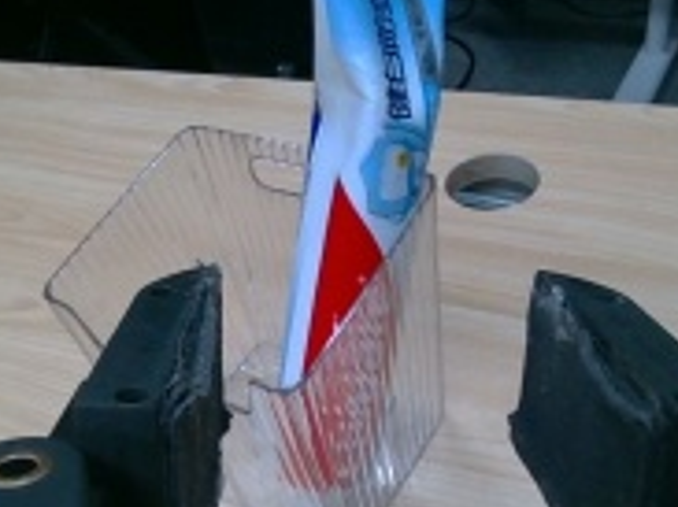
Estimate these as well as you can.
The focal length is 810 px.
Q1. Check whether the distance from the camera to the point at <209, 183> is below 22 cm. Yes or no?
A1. no

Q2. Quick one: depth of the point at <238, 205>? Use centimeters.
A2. 32.3 cm

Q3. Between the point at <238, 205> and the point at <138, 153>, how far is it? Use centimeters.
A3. 23.1 cm

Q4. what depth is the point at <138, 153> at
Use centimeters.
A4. 53.0 cm

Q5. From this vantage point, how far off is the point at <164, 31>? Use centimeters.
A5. 181.9 cm

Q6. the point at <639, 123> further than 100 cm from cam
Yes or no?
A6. no

